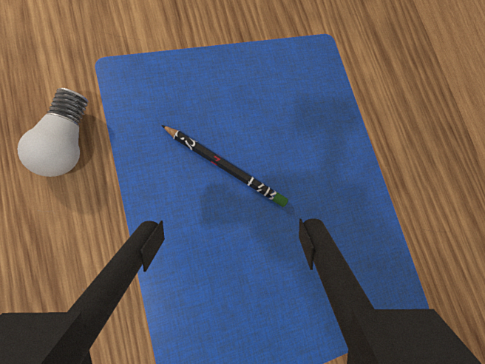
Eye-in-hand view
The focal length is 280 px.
- Camera distance of the pencil @ (227, 166)? A rough figure will do.
- around 27 cm
- Camera distance of pixel (408, 302)? A rough figure will do.
- around 30 cm
- Camera distance of the bulb @ (55, 136)? A rough figure will do.
- around 22 cm
- Camera distance of pixel (178, 172)? A rough figure will do.
- around 27 cm
- Camera distance of pixel (321, 292)? A rough figure will do.
- around 28 cm
- Camera distance of pixel (181, 319)? A rough figure will do.
- around 25 cm
